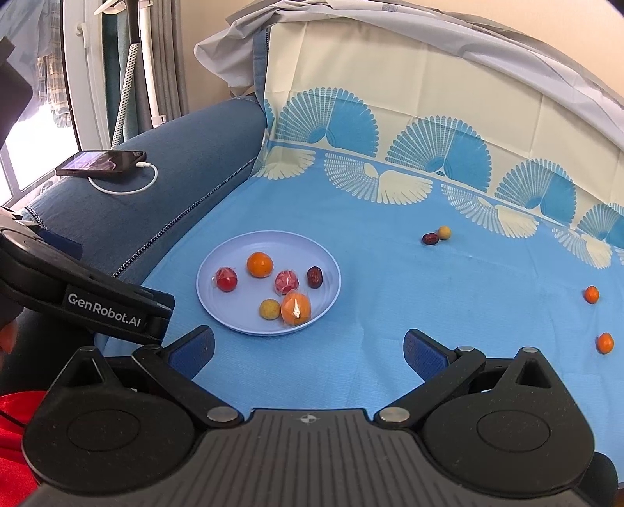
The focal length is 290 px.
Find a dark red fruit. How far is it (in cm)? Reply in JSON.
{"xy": [315, 275], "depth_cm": 41.3}
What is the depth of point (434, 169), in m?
0.665
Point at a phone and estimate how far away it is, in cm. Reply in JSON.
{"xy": [89, 162], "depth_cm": 34.5}
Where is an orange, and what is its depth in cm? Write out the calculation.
Location: (258, 263)
Edge pixels: (250, 255), (269, 274)
Apparent size = sqrt((269 - 250)^2 + (274 - 255)^2) = 27 px
Real size ≈ 4.0 cm
Distance from the camera = focal length * real size / apparent size = 290 * 4.0 / 27 = 43.0 cm
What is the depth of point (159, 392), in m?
0.067
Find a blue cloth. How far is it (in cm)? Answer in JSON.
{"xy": [492, 293], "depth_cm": 41.7}
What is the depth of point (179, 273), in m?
0.410
